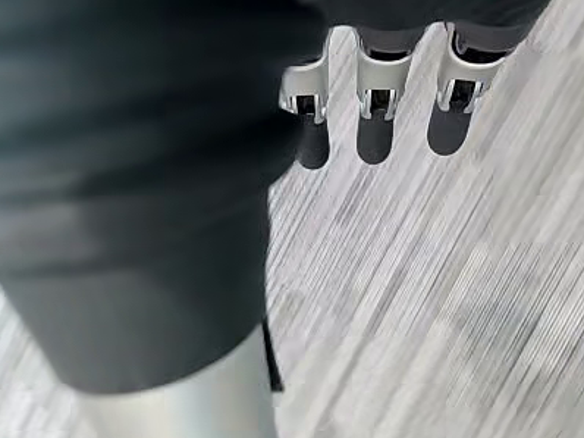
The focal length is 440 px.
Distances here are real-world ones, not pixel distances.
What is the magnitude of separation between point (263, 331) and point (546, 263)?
47.5cm

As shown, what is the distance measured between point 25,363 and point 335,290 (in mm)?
601

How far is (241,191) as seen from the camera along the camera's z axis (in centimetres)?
6.1

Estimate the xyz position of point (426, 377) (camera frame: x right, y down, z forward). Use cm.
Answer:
(15.7, 18.3, 51.4)

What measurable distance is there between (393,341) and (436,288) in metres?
0.083

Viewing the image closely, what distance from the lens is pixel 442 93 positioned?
151 millimetres

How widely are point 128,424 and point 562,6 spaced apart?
0.580 meters

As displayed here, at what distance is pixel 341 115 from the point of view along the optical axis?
584 millimetres

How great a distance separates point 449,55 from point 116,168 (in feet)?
0.385

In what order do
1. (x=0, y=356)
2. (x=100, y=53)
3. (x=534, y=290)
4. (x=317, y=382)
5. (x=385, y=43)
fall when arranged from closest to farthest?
(x=100, y=53)
(x=385, y=43)
(x=534, y=290)
(x=317, y=382)
(x=0, y=356)

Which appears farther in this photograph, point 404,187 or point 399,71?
point 404,187

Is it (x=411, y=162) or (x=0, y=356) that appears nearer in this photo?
(x=411, y=162)

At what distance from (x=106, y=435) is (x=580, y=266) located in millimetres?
501

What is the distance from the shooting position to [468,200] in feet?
1.637

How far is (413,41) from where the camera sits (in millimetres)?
134

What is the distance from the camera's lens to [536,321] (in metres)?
0.463

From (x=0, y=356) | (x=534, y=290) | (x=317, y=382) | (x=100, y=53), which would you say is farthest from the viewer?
(x=0, y=356)

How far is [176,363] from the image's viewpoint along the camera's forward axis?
2.46 inches

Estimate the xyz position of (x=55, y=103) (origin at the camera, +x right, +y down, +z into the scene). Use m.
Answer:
(-0.024, -0.012, 0.047)

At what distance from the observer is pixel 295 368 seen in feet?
1.939

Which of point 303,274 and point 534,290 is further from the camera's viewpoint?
point 303,274

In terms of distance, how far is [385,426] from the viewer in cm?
53.3

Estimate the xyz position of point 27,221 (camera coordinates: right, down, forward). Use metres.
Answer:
(-0.030, 0.000, 0.054)
